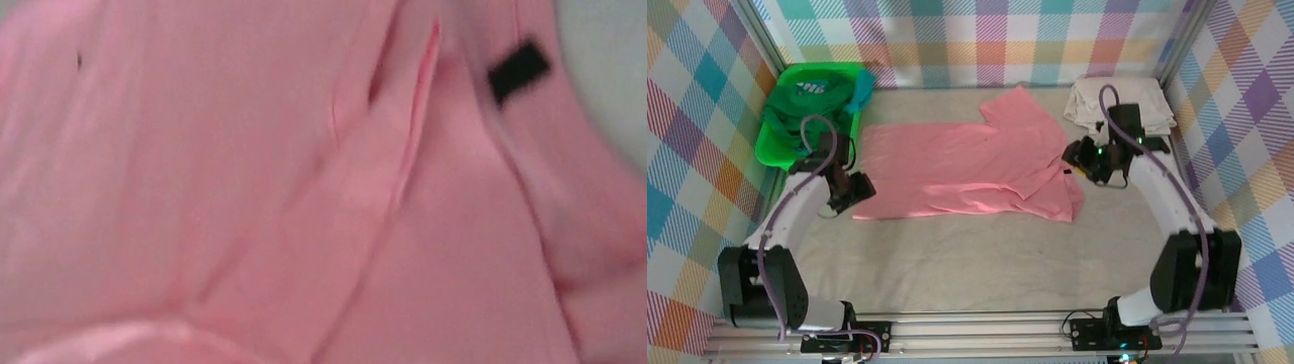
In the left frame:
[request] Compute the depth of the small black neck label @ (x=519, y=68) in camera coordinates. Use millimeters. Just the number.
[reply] 200
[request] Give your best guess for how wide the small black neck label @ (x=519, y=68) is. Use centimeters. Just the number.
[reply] 1.4
